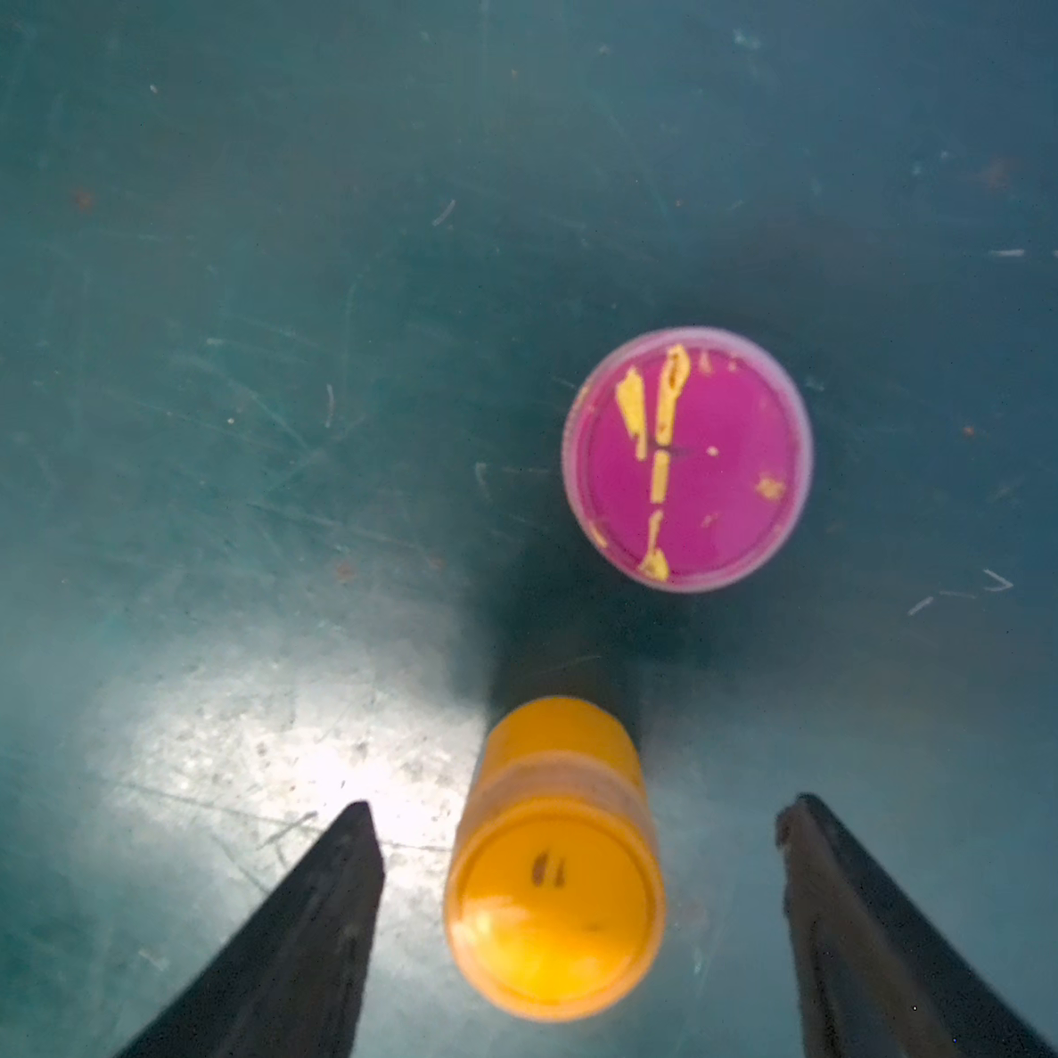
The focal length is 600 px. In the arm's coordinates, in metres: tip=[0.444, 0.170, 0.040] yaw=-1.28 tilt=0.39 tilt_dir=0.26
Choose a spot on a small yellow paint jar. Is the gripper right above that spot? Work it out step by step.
Small yellow paint jar: pixel (553, 897)
Going straight down, the gripper lands at: (572, 845)
Offset right in the picture ≈ -0.002 m
Offset up in the picture ≈ -0.001 m
Picture right, in the arm's axes = (cos(yaw), sin(yaw)) = (cos(-1.28), sin(-1.28)) = (0.287, -0.958)
Picture up, in the arm's axes = (-sin(yaw), cos(yaw)) = (0.958, 0.287)
Move = offset right × picture right + offset up × picture up = -0.002 × (0.287, -0.958) + (-0.001) × (0.958, 0.287) = (-0.002, 0.002) m
Goal = tip + move = (0.444, 0.170) + (-0.002, 0.002) = (0.442, 0.172) m
Length of the move = √((-0.002)² + 0.002²) = 0.003 m
Lined up (within 0.02 m)? 0.003 < 0.02, so yes
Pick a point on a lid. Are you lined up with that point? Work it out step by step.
Lid: pixel (689, 429)
Going straight down, the gripper lands at: (572, 845)
Offset right in the picture ≈ 0.015 m
Offset up in the picture ≈ 0.060 m
Picture right, in the arm's axes = (cos(yaw), sin(yaw)) = (cos(-1.28), sin(-1.28)) = (0.287, -0.958)
Picture up, in the arm's axes = (-sin(yaw), cos(yaw)) = (0.958, 0.287)
Move = offset right × picture right + offset up × picture up = 0.015 × (0.287, -0.958) + 0.060 × (0.958, 0.287) = (0.062, 0.003) m
Goal = tip + move = (0.444, 0.170) + (0.062, 0.003) = (0.506, 0.173) m
Length of the move = √(0.062² + 0.003²) = 0.062 m
Lined up (within 0.02 m)? 0.062 ≥ 0.02, so no
